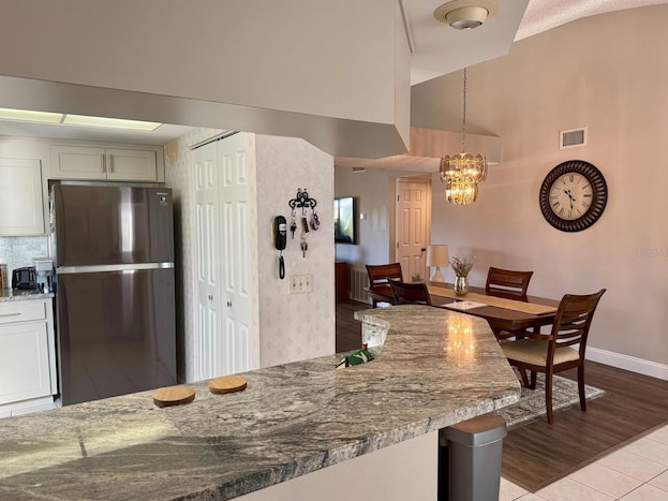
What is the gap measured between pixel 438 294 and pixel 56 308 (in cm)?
333

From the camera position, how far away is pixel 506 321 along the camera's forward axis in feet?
11.0

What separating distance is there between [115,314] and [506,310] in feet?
10.1

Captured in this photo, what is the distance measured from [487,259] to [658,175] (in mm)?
2060

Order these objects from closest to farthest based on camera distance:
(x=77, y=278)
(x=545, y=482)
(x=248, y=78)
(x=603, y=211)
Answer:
(x=248, y=78) < (x=545, y=482) < (x=77, y=278) < (x=603, y=211)

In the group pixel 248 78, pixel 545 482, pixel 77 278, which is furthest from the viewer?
pixel 77 278

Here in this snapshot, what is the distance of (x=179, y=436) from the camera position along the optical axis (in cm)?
95

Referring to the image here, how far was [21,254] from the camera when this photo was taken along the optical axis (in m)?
3.87

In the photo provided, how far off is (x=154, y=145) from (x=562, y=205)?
13.6 ft

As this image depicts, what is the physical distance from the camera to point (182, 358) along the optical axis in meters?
4.03

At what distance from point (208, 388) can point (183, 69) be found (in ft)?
2.75

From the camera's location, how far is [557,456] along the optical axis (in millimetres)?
2812

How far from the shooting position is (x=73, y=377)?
3360mm

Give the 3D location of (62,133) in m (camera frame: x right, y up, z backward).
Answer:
(-2.09, 0.90, -3.50)

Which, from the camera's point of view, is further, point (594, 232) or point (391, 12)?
point (594, 232)

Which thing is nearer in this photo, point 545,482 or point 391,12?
point 391,12

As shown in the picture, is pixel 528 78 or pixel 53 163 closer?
pixel 53 163

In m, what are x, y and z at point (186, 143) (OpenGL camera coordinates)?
(-1.19, 0.87, -3.68)

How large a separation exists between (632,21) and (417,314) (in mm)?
4006

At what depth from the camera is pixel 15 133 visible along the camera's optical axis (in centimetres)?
345

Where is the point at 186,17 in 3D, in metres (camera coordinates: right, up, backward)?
(-0.27, 0.42, -0.83)

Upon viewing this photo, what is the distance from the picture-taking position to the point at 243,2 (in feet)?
2.89

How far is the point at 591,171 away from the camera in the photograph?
4.60 m
